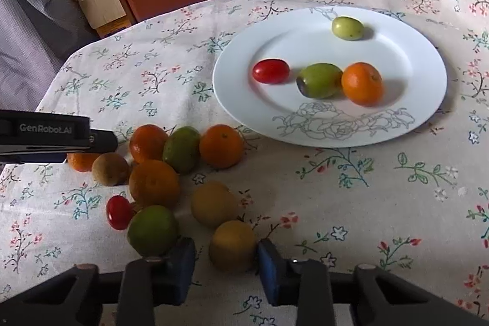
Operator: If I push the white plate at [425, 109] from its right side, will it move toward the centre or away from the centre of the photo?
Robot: toward the centre
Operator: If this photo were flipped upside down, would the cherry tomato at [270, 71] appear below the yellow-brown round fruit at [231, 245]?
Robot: yes
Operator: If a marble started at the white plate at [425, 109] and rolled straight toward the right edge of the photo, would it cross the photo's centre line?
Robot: no
